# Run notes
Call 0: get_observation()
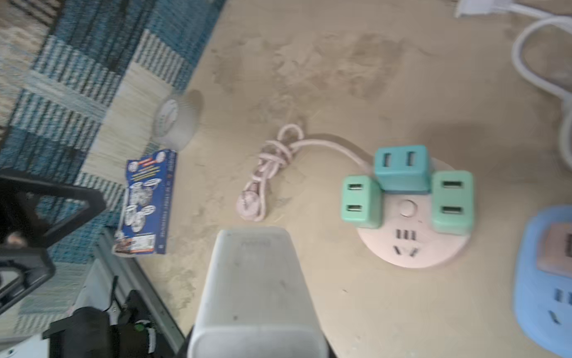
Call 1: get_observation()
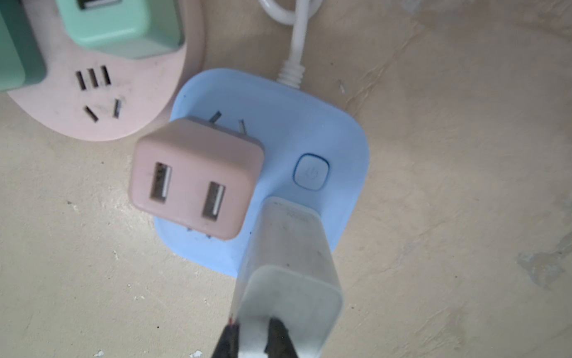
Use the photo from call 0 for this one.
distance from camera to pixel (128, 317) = 48.0 centimetres.
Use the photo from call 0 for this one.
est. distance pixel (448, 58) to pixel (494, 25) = 4.5 centimetres.
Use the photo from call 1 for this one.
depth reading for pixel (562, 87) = 15.9 centimetres.
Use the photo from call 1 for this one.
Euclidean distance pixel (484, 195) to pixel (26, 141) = 27.3 centimetres.
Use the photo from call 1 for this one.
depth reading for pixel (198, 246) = 14.7 centimetres.
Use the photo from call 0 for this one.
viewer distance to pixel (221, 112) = 51.3 centimetres.
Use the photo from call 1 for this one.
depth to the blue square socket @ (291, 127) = 12.8 centimetres.
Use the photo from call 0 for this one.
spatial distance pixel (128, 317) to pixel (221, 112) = 39.2 centimetres.
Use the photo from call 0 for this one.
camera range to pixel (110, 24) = 52.2 centimetres.
